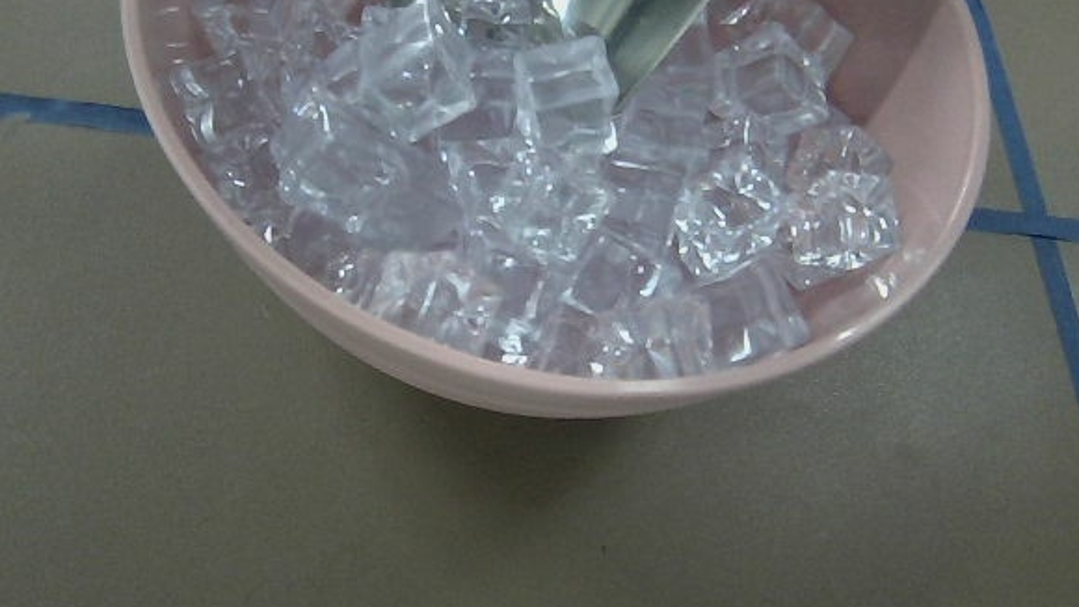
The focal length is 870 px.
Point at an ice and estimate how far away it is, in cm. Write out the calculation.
Location: (568, 86)
Endpoints: (557, 42), (579, 154)
Size in pixels = √((579 - 557)² + (154 - 42)²) = 114 px
Physical size ≈ 3.1 cm
Depth = focal length · physical size / size in pixels = 870 · 3.1 / 114 = 23.7 cm
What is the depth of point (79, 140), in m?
0.276
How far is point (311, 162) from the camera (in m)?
0.204
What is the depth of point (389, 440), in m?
0.248
